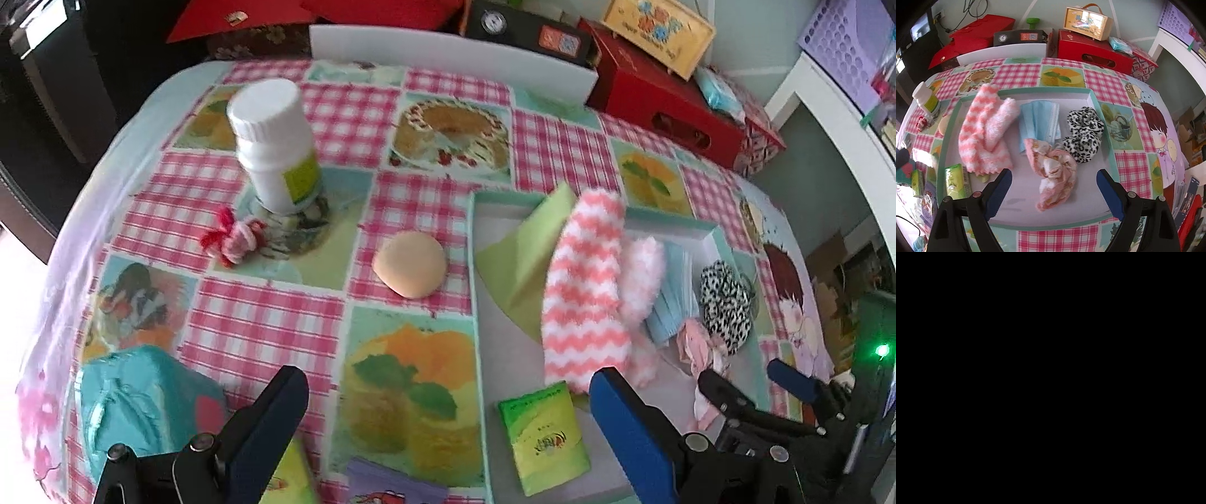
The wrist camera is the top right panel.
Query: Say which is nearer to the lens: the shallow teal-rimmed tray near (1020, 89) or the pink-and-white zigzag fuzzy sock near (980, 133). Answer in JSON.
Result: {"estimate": "pink-and-white zigzag fuzzy sock"}
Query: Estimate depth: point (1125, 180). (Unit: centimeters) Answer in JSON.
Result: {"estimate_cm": 17.3}
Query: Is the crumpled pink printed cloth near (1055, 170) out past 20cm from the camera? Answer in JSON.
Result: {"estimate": false}
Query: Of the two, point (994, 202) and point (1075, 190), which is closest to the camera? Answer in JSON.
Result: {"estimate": "point (994, 202)"}
